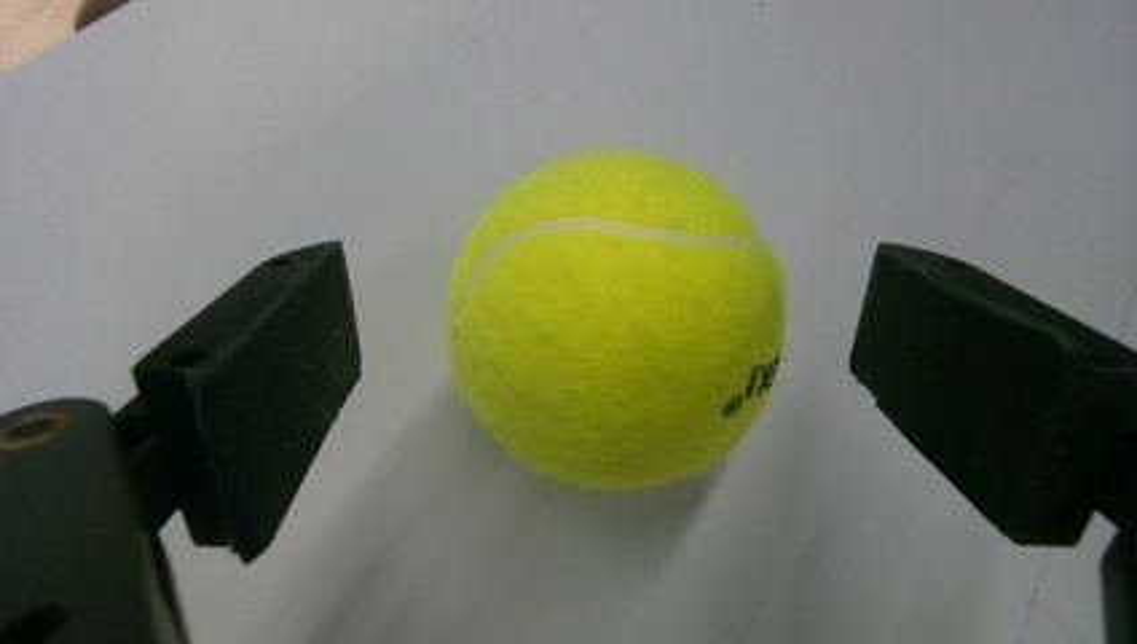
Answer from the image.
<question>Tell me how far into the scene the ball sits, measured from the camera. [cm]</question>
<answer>8.7</answer>
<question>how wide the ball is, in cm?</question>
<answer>5.8</answer>
